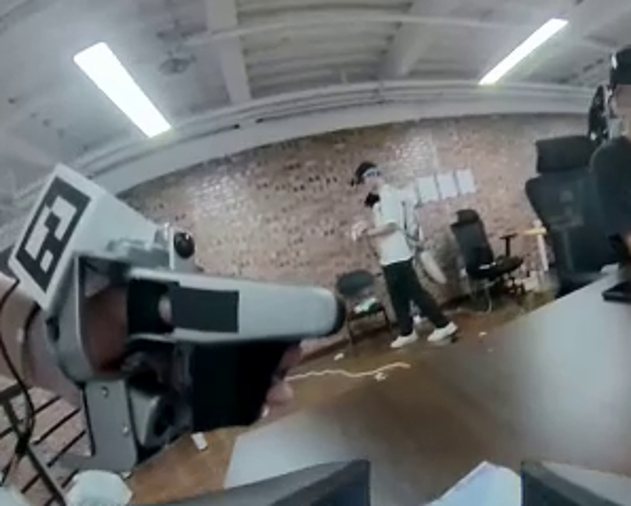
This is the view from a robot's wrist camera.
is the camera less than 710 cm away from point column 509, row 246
yes
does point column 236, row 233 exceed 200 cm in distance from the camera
yes
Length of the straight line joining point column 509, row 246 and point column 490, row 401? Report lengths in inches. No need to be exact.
About 140 in.
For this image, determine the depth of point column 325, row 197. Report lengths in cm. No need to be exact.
Its depth is about 373 cm.
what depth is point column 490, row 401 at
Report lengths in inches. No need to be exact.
About 12 in.
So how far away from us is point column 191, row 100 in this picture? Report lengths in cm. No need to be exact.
About 344 cm.
